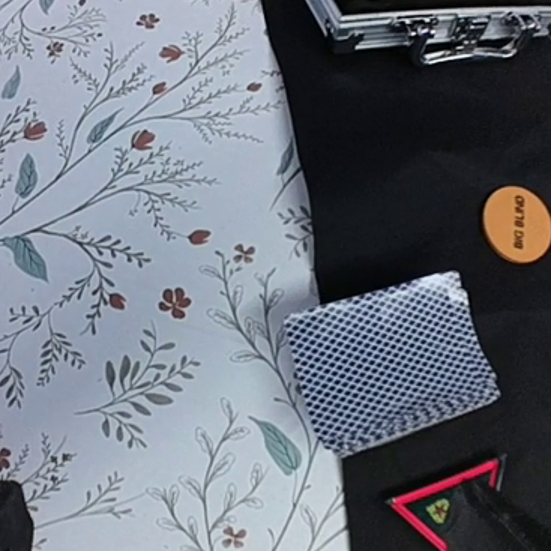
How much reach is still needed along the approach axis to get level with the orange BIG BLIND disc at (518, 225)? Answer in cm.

19.6 centimetres

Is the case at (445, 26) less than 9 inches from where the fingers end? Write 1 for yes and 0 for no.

0

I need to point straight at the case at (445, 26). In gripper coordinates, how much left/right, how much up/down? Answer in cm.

right 14.1 centimetres and up 9.7 centimetres

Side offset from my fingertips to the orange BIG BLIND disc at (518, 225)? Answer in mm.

right 170 millimetres

